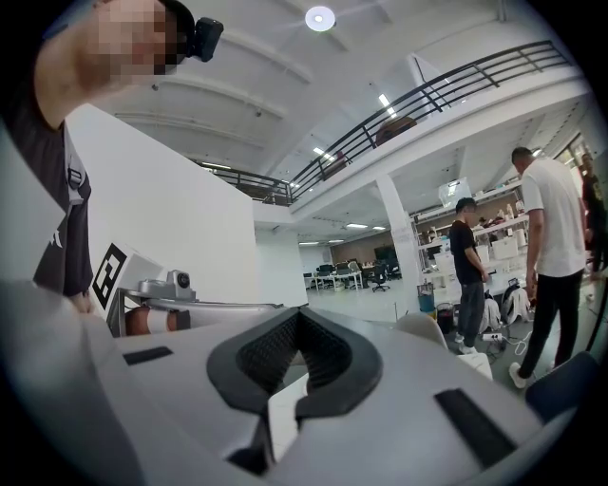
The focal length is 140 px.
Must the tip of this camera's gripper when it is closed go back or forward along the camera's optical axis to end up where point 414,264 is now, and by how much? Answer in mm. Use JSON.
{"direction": "forward", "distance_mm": 1593}

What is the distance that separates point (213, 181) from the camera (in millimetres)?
1278

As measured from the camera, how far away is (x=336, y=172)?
119.80 inches

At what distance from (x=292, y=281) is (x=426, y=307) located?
3875 mm

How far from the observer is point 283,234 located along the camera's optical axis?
5010 mm

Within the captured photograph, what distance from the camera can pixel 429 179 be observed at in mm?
2568

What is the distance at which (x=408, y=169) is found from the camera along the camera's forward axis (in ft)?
6.003

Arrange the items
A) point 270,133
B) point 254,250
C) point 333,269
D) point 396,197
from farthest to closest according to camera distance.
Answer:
point 333,269, point 270,133, point 396,197, point 254,250

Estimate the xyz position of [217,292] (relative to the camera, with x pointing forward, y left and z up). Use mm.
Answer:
(1027, 699, -424)

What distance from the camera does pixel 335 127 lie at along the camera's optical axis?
421.2 centimetres

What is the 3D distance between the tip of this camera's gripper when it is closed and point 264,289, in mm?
4407

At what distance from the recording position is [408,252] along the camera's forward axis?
177.3 cm

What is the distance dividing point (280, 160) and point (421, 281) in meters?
5.212

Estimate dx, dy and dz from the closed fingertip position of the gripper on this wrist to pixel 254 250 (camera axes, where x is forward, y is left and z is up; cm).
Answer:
(129.5, 48.8, -4.2)

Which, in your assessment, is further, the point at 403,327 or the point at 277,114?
the point at 277,114

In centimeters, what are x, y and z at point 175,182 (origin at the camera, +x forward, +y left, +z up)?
(100.2, 117.0, 53.1)

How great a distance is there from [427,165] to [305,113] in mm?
3540

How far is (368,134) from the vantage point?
223.5cm

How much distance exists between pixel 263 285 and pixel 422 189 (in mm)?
5182

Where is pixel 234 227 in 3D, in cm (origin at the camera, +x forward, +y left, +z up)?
(131.5, 67.1, 13.0)

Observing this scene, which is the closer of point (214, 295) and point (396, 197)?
point (214, 295)

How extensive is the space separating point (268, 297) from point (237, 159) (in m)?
5.654

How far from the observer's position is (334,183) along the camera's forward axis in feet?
8.726

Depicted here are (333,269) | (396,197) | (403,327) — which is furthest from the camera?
(333,269)

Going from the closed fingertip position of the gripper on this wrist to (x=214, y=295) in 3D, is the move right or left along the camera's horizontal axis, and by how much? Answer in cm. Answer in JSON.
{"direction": "left", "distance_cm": 70.6}

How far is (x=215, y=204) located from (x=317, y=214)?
2476 mm
